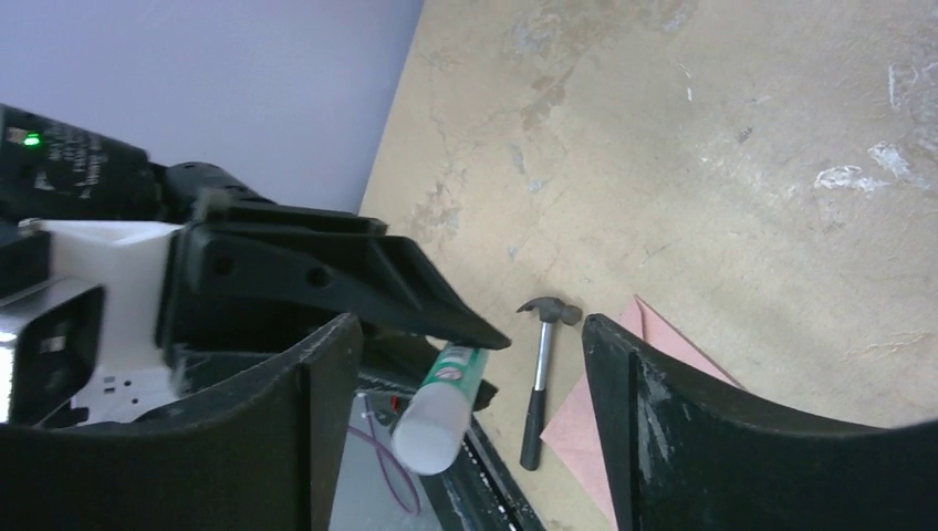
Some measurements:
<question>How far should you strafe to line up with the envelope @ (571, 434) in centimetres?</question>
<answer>right by 8.4</answer>
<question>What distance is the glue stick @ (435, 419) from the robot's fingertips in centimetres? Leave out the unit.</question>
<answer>2.4</answer>
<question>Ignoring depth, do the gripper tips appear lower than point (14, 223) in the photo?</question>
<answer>yes</answer>
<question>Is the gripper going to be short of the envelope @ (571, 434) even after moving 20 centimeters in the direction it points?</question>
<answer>no</answer>
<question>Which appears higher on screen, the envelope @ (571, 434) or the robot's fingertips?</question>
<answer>the robot's fingertips</answer>
